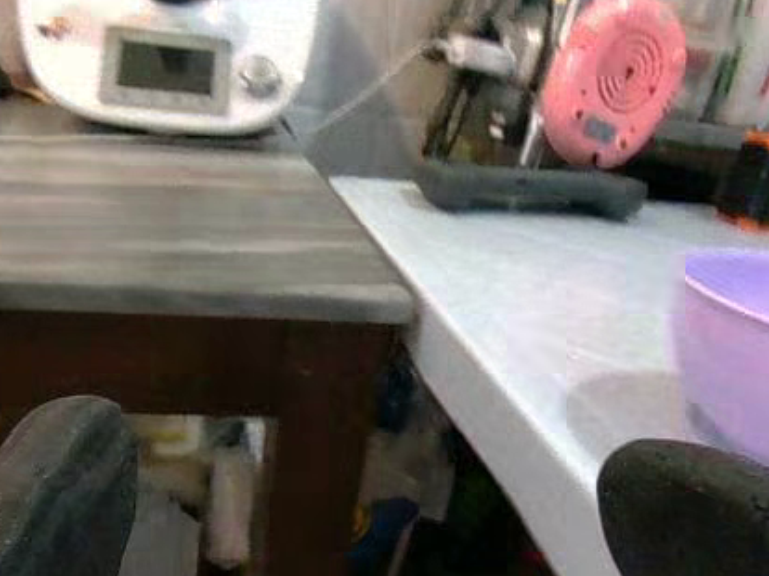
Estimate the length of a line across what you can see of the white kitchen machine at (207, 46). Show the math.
Actual span ≈ 26.8 cm
Edges: (25, 46), (311, 46)
Span in the image = 311 − 25 = 286 px
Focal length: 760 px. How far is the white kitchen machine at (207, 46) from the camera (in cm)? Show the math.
Distance = focal length × actual span / span in the image = 760 × 26.8 / 286 = 71.2 cm
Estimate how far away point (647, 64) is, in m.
0.694
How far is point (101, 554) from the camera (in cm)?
8.8
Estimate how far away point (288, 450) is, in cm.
48.3
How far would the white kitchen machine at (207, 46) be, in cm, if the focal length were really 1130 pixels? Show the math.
Distance = focal length × actual span / span in the image = 1130 × 26.8 / 286 = 105.9 cm
